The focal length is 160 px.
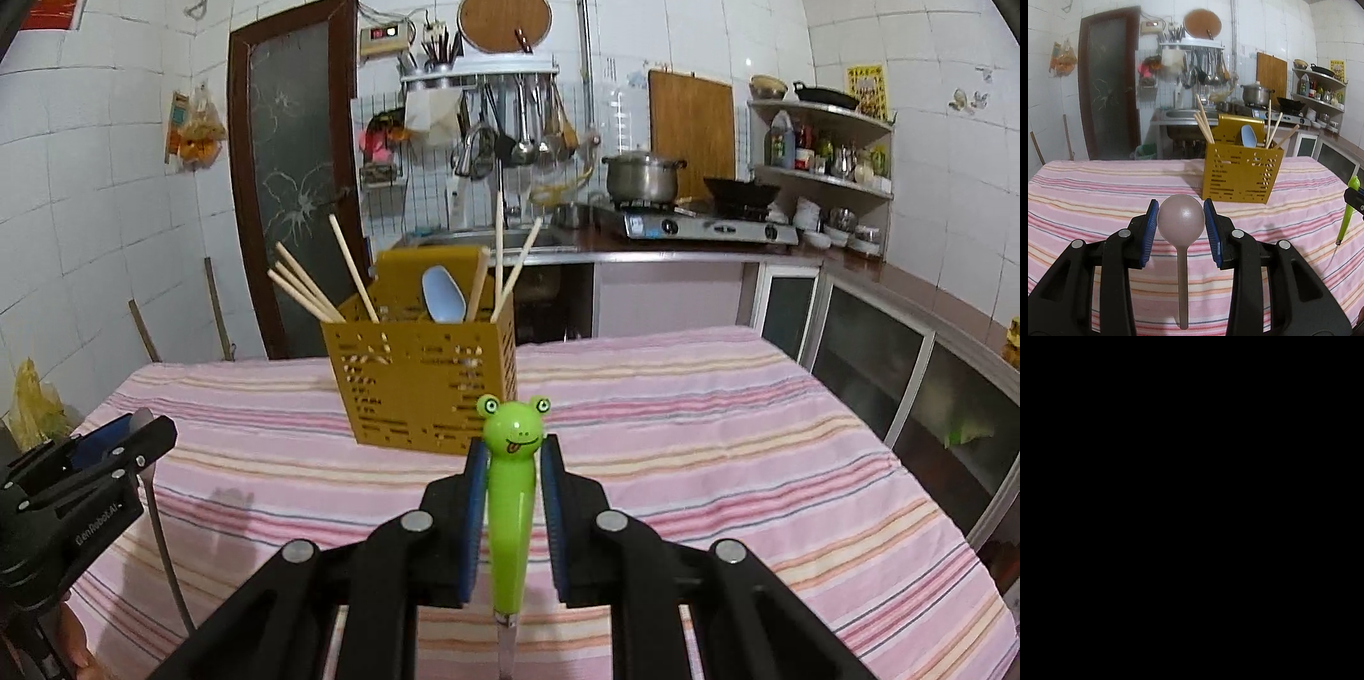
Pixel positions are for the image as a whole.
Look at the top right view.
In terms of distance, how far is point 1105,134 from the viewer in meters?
1.475

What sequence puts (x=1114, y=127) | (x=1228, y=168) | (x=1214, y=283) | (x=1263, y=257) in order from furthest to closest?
(x=1114, y=127) > (x=1228, y=168) > (x=1214, y=283) > (x=1263, y=257)

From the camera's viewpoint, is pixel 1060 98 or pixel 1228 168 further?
pixel 1060 98

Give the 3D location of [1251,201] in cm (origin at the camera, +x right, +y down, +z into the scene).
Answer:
(12.2, 7.2, 33.1)

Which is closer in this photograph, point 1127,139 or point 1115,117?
point 1115,117

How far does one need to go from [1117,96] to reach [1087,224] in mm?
1467

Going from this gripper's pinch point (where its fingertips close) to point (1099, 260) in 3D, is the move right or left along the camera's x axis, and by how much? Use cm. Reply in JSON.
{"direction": "left", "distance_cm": 3.4}

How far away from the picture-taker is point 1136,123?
4.829 ft

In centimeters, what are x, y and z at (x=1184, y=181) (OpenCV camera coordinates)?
(-2.8, 3.2, 38.3)

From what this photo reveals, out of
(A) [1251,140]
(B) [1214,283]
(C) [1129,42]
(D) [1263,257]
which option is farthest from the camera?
(C) [1129,42]

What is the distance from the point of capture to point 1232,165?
0.291 metres

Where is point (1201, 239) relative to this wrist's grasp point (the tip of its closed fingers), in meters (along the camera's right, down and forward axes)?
(0.024, 0.084, 0.112)

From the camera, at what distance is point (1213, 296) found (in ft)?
0.513

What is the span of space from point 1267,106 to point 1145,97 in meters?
1.113

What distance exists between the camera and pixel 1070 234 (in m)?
0.200

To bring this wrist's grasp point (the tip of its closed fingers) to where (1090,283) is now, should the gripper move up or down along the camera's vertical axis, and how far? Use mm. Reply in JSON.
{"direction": "down", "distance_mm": 24}

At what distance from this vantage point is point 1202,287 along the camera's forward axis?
169mm

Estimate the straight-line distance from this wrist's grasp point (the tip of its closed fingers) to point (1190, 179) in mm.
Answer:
263

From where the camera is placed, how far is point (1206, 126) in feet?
0.830

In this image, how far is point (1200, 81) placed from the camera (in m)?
1.249

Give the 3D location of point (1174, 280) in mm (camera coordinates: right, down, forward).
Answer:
(-25, 153, 178)

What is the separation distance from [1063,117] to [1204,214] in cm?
189.3

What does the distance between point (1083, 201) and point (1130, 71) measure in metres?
1.409

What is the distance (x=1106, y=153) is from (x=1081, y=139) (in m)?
0.340

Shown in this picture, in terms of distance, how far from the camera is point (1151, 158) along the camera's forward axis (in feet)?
4.096

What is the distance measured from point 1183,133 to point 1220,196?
2.706 feet

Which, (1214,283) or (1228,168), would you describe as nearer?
(1214,283)
